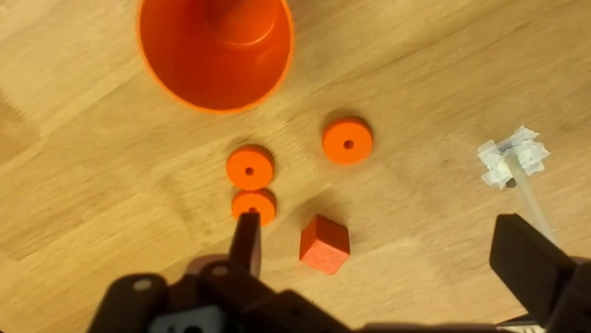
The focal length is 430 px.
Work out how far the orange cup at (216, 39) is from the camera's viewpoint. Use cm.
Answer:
28.8 cm
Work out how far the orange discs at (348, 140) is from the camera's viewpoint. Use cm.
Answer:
32.4 cm
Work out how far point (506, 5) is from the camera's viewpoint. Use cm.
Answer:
27.6 cm
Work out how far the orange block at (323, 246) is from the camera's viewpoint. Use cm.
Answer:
33.6 cm
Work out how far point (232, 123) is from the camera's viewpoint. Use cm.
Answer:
32.6 cm
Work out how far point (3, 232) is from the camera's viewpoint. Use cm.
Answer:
38.9 cm
